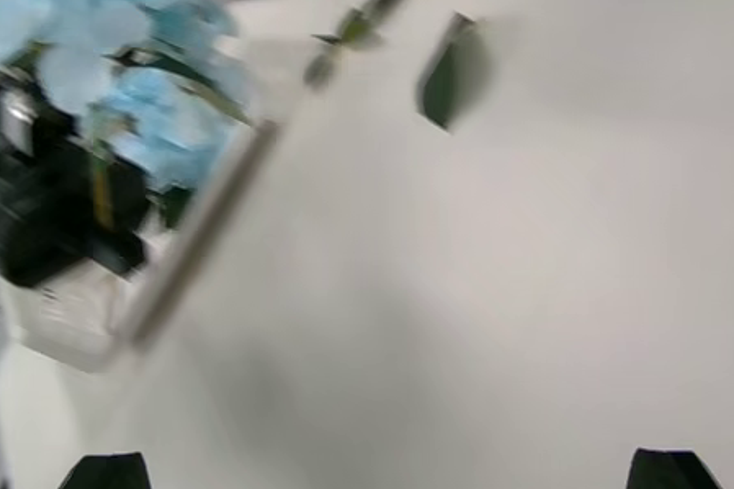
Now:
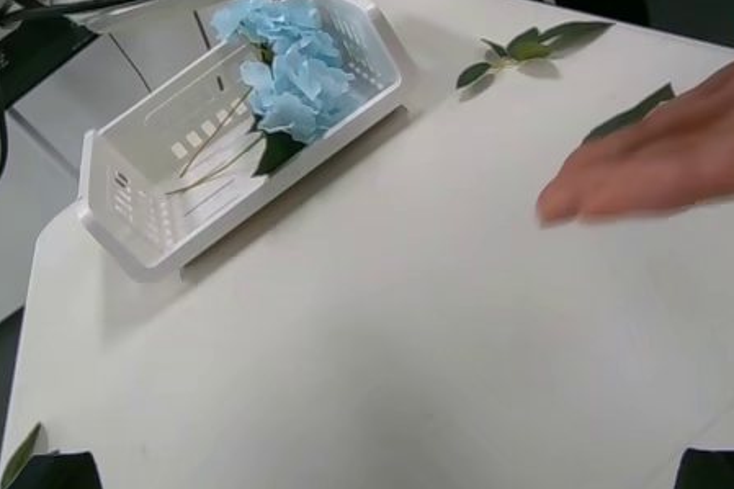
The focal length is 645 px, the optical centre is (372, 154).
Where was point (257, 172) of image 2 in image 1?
[162, 231]
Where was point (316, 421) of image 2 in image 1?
[283, 412]
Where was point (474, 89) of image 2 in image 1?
[322, 80]
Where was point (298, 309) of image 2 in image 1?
[240, 331]
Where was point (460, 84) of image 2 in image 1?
[307, 82]
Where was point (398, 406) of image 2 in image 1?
[342, 368]
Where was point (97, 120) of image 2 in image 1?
hidden
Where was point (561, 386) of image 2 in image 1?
[456, 290]
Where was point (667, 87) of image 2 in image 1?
[460, 18]
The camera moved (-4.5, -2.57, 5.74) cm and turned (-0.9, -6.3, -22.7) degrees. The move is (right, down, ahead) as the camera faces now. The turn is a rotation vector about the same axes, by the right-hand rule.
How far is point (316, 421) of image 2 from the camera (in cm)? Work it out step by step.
In image 1: (283, 412)
Lens distortion: small
Without the rotation = (283, 412) rotated by (0.9, 6.3, 22.7) degrees = (265, 357)
Parallax in y = 357 - 421 = -64 px
Pixels from centre = 357 - 154 = 203 px
Depth = (focal length * move down - pixels from centre * move ahead) / parallax = (645 * (-2.57) - 203 * 5.74) / (-64) = (-1657.65 - 1165.22) / (-64) = -2822.87 / (-64) = 44.1 cm
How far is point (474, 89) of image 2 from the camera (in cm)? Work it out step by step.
In image 1: (322, 80)
Lens distortion: small
Without the rotation = (322, 80) rotated by (0.9, 6.3, 22.7) degrees = (426, 70)
Parallax in x = 426 - 474 = -48 px
Pixels from centre = 426 - 372 = 54 px
Depth = (focal length * move right - pixels from centre * move ahead) / parallax = (645 * (-4.5) - 54 * 5.74) / (-48) = (-2902.5 - 309.96) / (-48) = -3212.46 / (-48) = 66.9 cm
